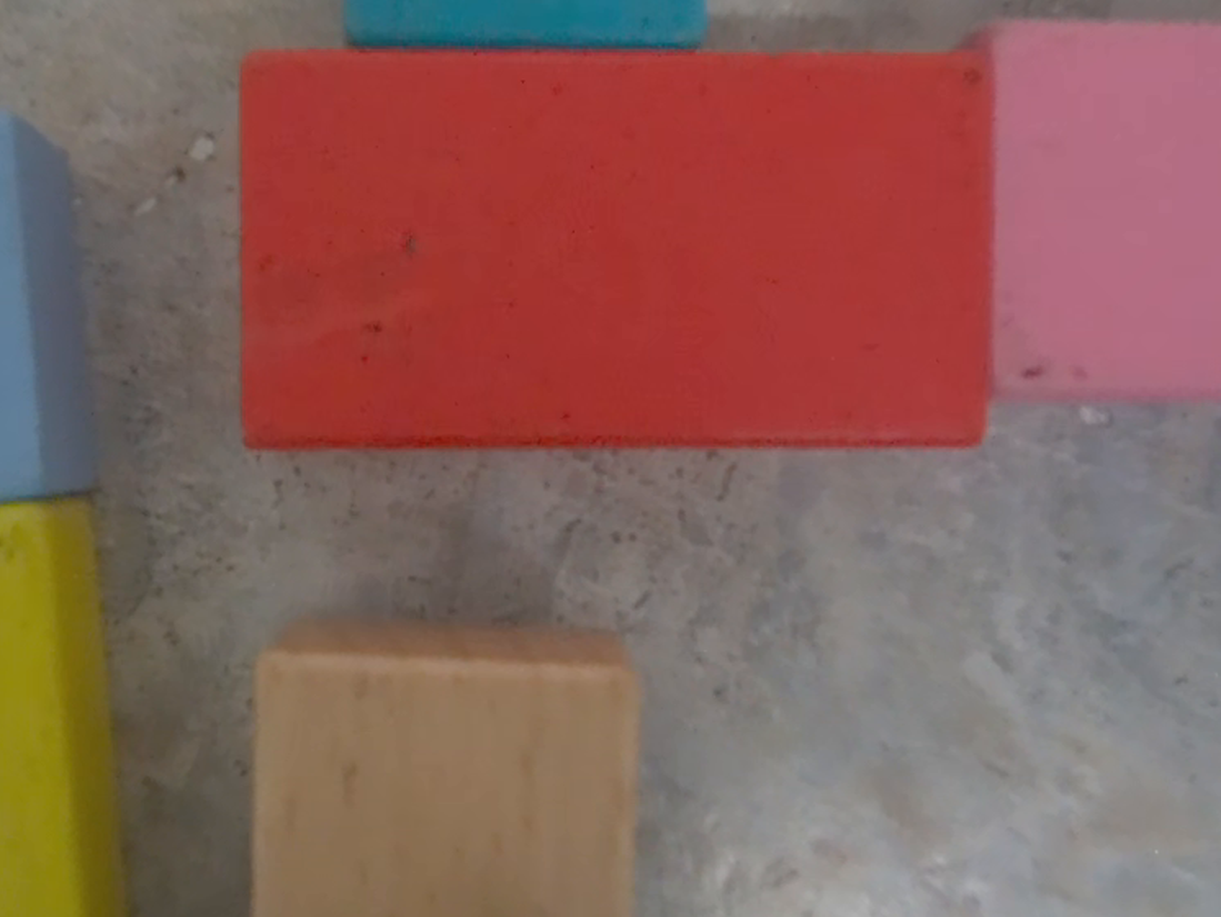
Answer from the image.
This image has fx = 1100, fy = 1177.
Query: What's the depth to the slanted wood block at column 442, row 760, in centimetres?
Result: 7.9 centimetres
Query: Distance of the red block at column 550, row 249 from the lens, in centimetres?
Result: 8.3 centimetres
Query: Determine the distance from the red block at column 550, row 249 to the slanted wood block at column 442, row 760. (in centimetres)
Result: 3.6 centimetres
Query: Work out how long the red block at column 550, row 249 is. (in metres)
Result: 0.057 metres
